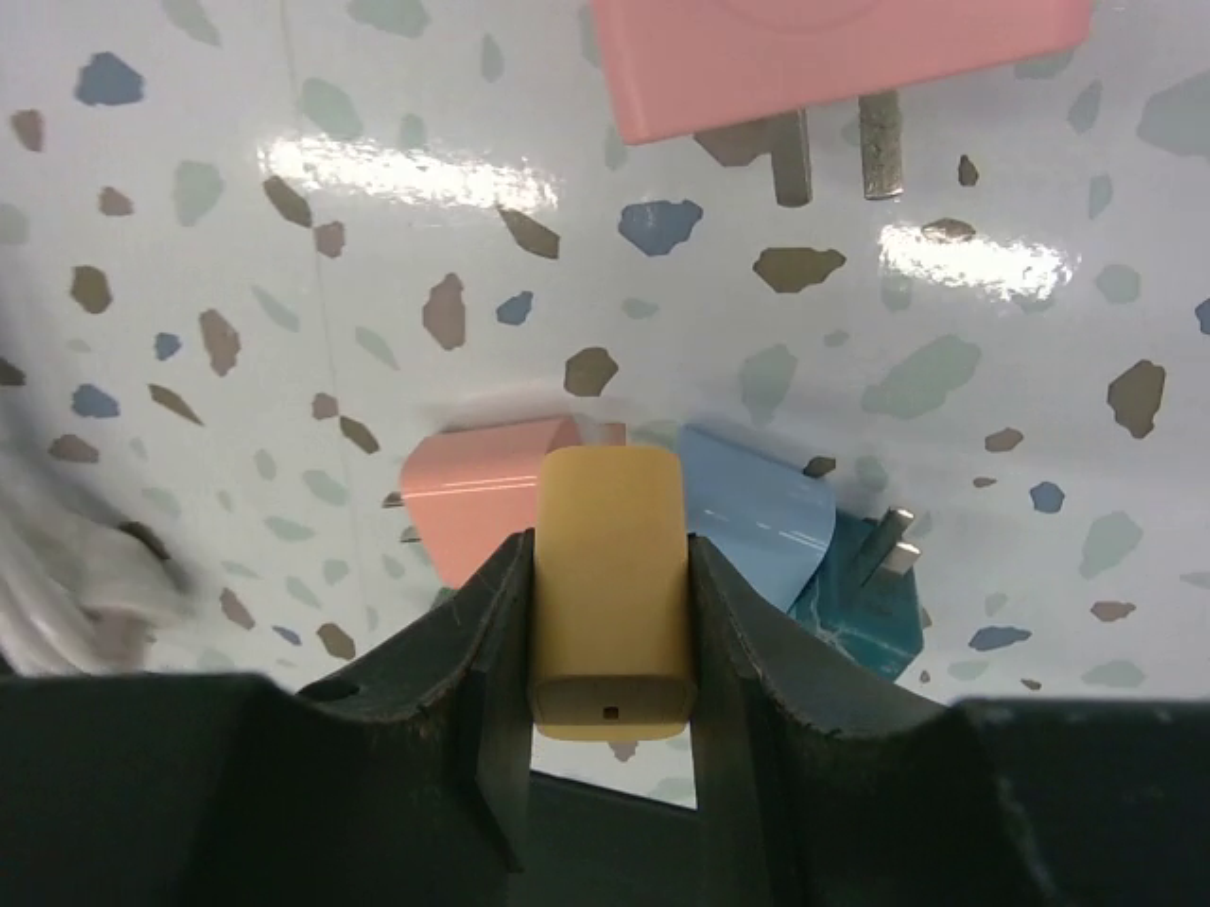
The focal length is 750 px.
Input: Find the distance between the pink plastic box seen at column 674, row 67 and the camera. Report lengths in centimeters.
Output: 9.5
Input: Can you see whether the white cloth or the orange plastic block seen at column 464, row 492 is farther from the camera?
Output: white cloth
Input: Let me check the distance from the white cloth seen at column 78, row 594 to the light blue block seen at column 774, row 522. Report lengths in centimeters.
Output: 25.0
